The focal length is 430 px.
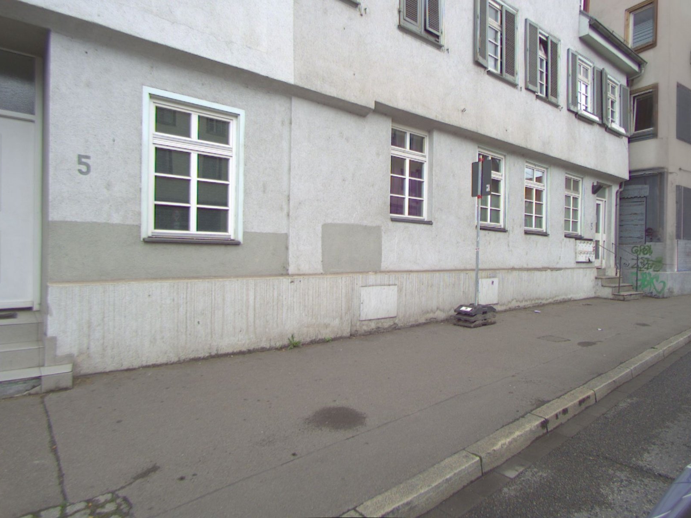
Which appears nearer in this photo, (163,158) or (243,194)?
(163,158)

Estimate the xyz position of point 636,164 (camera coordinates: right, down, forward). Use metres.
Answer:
(9.48, -2.97, 13.70)

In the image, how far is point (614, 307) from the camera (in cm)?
1010

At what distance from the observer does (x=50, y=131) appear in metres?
4.53

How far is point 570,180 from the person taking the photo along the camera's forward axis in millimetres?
11833

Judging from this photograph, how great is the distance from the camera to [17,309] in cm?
504

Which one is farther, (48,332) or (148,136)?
(148,136)

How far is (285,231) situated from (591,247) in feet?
33.0

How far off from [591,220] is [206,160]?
11.4 meters

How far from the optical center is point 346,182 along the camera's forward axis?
22.5 ft

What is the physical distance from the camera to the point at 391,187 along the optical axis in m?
7.98

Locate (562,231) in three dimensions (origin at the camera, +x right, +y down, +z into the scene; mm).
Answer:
(5827, -715, 11374)

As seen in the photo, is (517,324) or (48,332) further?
(517,324)

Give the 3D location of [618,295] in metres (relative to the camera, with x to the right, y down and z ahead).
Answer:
(7.81, 1.00, 12.07)

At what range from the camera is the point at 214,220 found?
563 cm

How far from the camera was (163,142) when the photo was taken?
207 inches

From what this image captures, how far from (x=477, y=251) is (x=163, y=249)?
6329 millimetres

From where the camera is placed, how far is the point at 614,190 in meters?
13.4

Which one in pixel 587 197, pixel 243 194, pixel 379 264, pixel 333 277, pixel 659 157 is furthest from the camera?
pixel 659 157

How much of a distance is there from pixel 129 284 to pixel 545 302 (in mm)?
9355

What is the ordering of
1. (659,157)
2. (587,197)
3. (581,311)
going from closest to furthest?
(581,311) < (587,197) < (659,157)

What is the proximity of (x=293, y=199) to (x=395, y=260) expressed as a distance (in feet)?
7.44

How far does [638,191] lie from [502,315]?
346 inches
